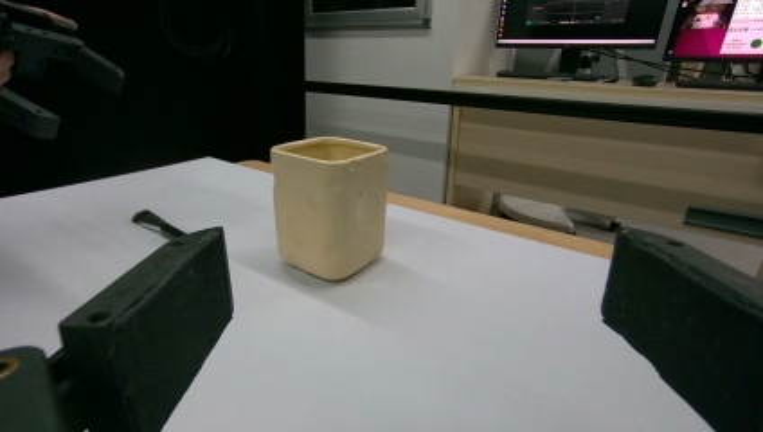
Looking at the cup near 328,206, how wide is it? Approx. 0.098 meters.
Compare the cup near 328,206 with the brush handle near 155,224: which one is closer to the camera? The cup.
